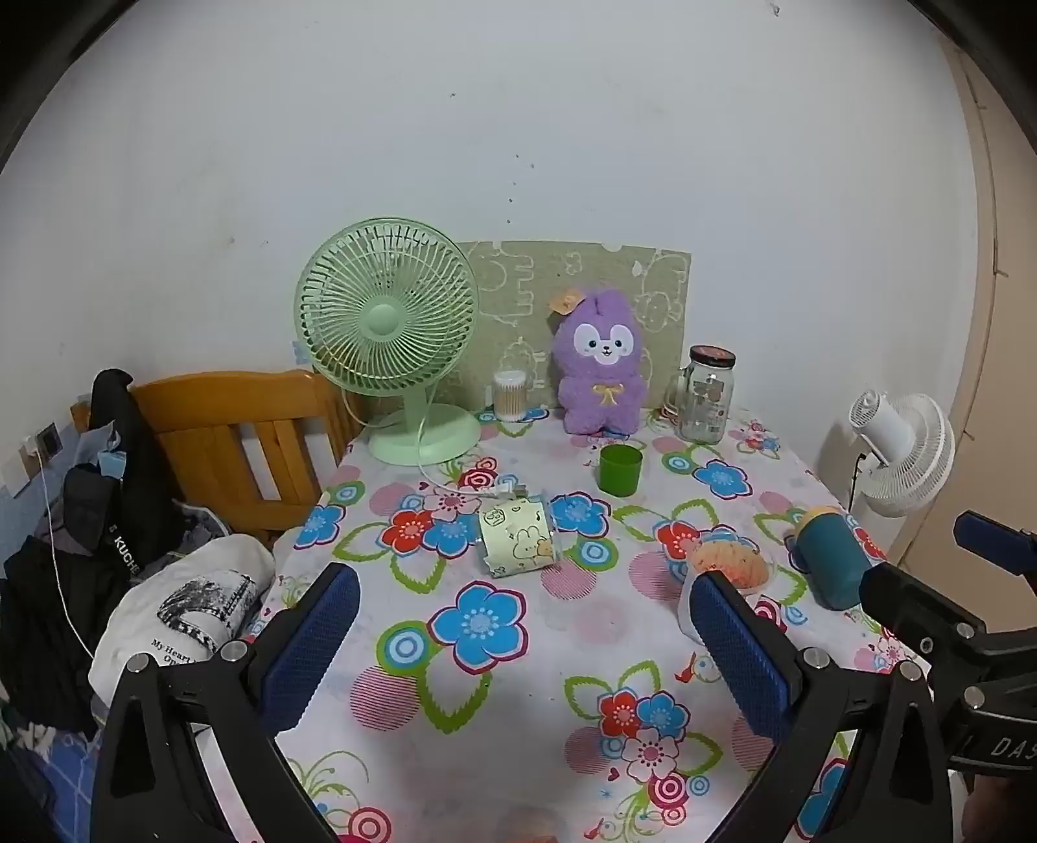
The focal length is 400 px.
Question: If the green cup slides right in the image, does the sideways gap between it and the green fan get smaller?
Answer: No

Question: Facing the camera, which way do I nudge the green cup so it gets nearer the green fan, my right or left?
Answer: Right

